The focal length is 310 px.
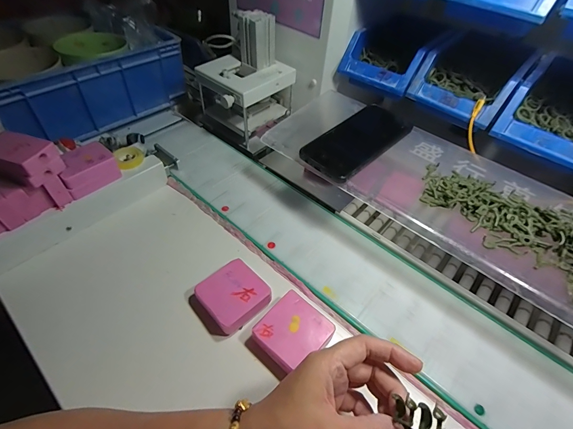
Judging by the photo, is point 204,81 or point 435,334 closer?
point 435,334

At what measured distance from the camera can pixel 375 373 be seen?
9.93 inches

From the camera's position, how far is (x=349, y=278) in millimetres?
399

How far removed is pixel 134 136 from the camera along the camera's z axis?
20.91 inches

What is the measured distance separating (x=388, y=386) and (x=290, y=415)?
0.271 feet

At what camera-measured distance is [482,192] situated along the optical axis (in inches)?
13.86

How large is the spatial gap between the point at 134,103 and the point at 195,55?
8.21 inches

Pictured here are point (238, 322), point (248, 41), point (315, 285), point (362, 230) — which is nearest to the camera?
point (238, 322)

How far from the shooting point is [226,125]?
58.4 centimetres

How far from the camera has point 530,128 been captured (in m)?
0.397

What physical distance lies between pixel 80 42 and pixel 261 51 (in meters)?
0.325

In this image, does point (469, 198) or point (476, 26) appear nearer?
point (469, 198)

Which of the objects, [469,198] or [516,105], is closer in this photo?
[469,198]

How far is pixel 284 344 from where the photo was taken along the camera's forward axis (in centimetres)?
32.7

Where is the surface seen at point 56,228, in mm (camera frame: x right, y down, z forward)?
(-299, 18, 406)

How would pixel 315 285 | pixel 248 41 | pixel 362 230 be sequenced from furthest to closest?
pixel 248 41 → pixel 362 230 → pixel 315 285

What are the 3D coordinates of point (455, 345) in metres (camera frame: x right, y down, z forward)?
(0.187, 0.145, 0.347)

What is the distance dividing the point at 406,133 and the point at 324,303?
0.261 m

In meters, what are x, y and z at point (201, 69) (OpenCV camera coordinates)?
(-0.143, -0.242, 0.524)

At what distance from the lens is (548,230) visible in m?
0.323

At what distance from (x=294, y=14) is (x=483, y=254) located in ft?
1.488

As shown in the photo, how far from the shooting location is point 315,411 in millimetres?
216

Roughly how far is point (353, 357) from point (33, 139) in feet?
1.314
